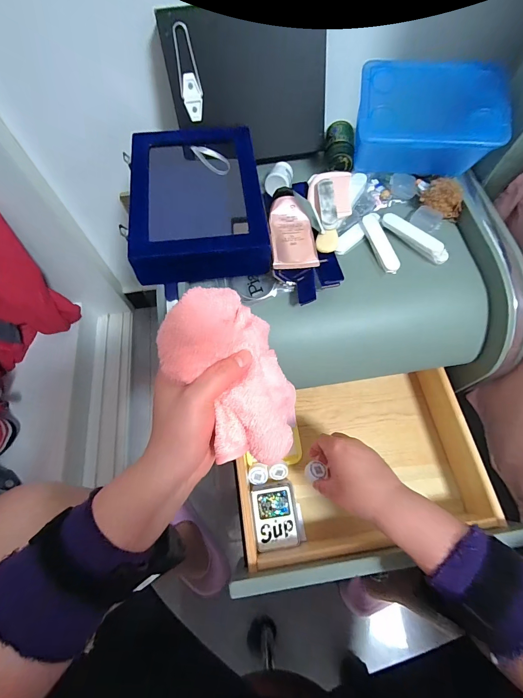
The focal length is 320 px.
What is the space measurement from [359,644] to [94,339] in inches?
36.13

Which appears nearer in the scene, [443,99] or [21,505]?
[21,505]

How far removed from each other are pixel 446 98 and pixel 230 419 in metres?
0.438

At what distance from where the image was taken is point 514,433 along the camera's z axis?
0.422 meters

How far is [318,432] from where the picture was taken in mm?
513

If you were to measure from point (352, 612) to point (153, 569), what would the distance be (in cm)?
54.3

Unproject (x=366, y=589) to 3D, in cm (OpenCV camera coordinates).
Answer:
(21.2, 48.3, 63.7)

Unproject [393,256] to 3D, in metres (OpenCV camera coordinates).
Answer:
(0.168, -0.117, 0.403)

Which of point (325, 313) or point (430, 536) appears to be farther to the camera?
point (325, 313)

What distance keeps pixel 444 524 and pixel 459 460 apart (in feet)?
0.718

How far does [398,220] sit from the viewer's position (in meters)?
0.417

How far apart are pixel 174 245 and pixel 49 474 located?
0.616 metres

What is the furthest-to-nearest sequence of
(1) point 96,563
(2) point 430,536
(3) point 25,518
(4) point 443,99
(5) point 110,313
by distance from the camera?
(5) point 110,313, (4) point 443,99, (3) point 25,518, (2) point 430,536, (1) point 96,563

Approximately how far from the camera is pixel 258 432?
26.4cm

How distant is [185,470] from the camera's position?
250mm

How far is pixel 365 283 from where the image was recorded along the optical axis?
1.335ft

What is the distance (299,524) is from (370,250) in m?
0.385

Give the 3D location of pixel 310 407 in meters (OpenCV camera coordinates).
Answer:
(0.080, 0.097, 0.522)

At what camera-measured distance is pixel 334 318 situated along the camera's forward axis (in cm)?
40.9

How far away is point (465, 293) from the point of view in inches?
16.16

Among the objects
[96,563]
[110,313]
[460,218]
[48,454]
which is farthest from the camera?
[110,313]

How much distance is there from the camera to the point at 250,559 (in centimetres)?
39.1

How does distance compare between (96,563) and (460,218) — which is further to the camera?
(460,218)
